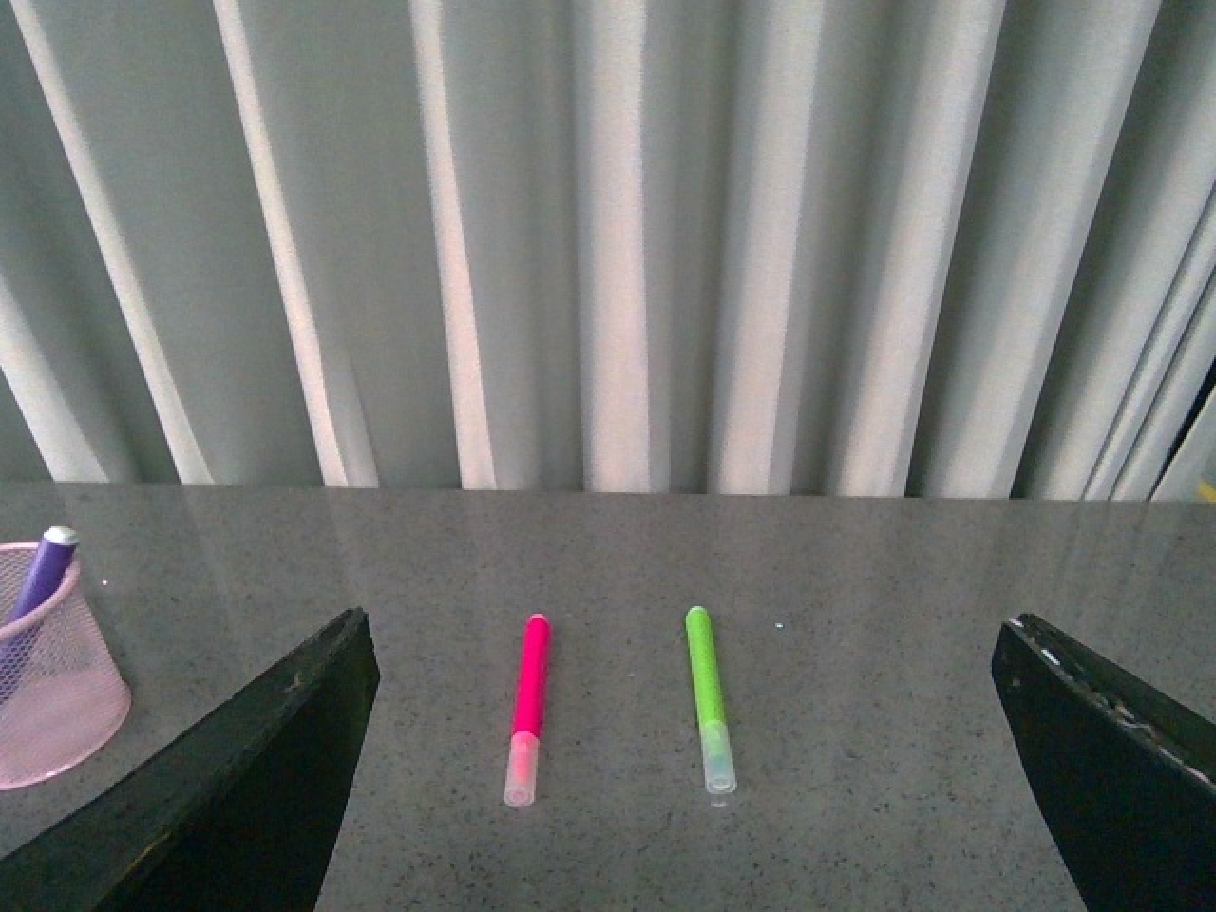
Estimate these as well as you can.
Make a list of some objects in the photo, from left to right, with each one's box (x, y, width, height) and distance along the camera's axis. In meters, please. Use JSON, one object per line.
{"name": "white curtain", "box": [0, 0, 1216, 500], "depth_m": 0.590}
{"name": "pink mesh cup", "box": [0, 543, 131, 247], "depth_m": 0.393}
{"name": "purple marker", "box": [8, 526, 70, 97], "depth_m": 0.381}
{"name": "pink marker", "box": [504, 614, 47, 194], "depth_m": 0.389}
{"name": "green marker", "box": [686, 606, 51, 188], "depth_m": 0.405}

